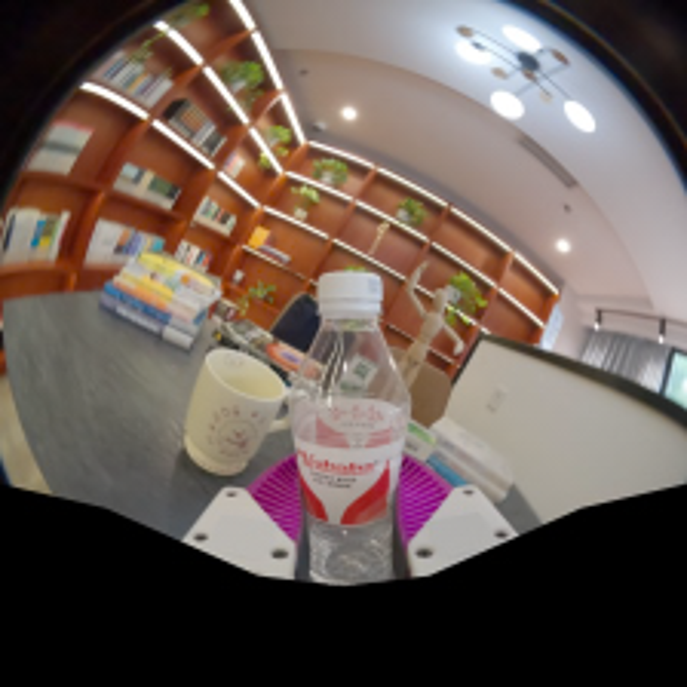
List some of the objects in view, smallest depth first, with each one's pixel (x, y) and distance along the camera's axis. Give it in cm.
white mug: [237, 400]; 20.6 cm
wooden mannequin figure: [433, 320]; 49.6 cm
black chair: [299, 320]; 112.9 cm
green potted plant: [332, 173]; 218.0 cm
green potted plant: [409, 210]; 221.3 cm
green potted plant: [461, 292]; 224.3 cm
green potted plant: [308, 200]; 231.8 cm
book: [259, 234]; 237.4 cm
wooden bookshelf: [320, 210]; 240.6 cm
green potted plant: [259, 292]; 246.9 cm

